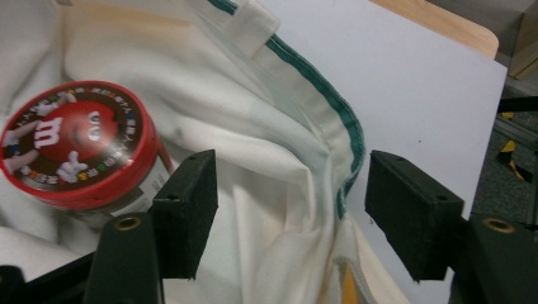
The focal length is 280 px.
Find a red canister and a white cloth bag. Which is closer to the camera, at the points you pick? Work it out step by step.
Red canister: at (84, 157), depth ≈ 12.0 cm
White cloth bag: at (237, 98), depth ≈ 17.1 cm
Comparison: 12.0 < 17.1
Answer: red canister
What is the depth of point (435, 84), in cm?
27.3
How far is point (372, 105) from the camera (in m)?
0.251
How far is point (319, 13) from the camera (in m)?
0.306
